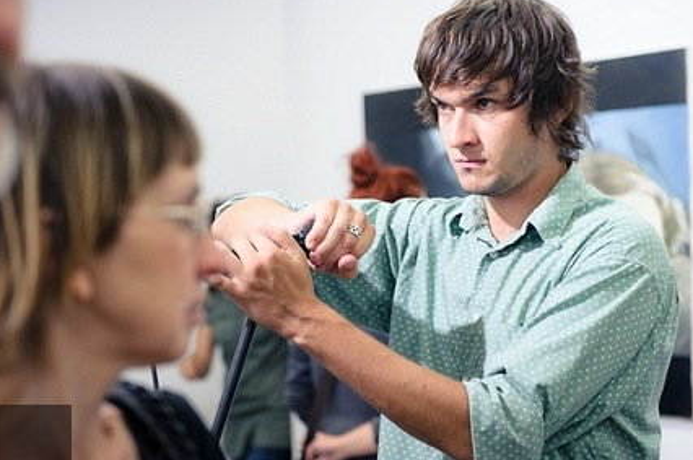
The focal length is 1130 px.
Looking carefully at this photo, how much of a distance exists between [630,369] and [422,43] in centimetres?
53

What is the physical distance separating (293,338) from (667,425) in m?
1.72

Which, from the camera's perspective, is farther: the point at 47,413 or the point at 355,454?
the point at 355,454

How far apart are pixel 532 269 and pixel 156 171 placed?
0.83m

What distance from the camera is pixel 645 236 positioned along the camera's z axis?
1435mm

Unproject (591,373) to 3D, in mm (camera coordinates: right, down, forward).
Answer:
(301, 176, 1382)

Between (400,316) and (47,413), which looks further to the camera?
(400,316)

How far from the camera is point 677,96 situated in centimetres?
262

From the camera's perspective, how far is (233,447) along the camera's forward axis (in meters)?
1.55

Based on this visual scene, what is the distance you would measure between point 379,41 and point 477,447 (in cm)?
159

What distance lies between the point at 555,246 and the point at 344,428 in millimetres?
989

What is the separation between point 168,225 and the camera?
75cm

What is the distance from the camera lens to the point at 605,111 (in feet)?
9.02

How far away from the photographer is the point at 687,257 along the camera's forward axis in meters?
2.63

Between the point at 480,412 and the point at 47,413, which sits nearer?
the point at 47,413

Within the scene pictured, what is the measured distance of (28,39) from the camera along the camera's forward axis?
73cm

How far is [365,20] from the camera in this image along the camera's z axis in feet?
8.81

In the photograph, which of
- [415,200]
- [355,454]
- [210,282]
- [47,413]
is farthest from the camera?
[355,454]

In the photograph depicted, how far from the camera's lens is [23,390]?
0.73 m

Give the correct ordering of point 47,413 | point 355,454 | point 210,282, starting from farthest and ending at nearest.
point 355,454, point 210,282, point 47,413

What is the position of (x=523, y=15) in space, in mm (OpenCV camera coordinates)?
(246, -300, 1571)

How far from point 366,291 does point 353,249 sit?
0.29m

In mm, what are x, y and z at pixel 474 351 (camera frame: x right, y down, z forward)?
(172, 164, 1519)
